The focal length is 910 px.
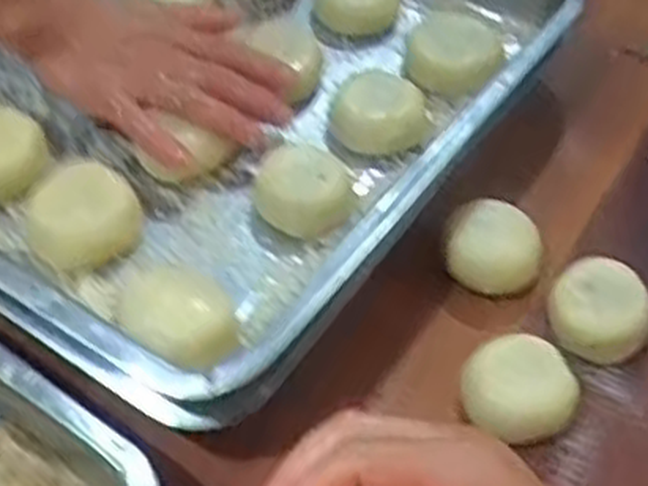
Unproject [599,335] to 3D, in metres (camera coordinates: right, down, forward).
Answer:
(0.146, 0.049, 0.479)

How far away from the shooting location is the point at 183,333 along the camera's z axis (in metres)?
0.419

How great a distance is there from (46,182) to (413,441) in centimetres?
27.7

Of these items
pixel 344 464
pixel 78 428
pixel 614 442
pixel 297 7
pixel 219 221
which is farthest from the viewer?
pixel 297 7

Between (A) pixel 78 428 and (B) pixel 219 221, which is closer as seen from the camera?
(A) pixel 78 428

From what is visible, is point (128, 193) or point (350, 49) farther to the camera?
point (350, 49)

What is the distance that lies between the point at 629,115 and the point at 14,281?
456mm

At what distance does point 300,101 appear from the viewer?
56.3 cm

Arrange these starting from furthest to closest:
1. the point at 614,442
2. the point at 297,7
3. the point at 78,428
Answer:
the point at 297,7 → the point at 614,442 → the point at 78,428

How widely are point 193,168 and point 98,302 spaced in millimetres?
97

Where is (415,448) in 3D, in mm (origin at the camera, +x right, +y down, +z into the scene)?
(31, 69, 305)

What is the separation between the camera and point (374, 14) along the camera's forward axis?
0.621 m

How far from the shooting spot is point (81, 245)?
0.483 metres

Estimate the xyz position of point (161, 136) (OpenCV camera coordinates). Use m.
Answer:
(-0.091, -0.059, 0.514)

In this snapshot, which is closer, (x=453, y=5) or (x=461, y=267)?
(x=461, y=267)

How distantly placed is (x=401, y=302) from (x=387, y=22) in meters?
0.214

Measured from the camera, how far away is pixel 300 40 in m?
0.580

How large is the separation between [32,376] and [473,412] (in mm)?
210

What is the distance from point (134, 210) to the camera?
0.497 meters

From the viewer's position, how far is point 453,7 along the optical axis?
61.9cm

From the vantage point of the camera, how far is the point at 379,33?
0.624 metres

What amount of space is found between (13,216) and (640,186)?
0.429 m

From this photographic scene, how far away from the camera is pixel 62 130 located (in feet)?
1.803
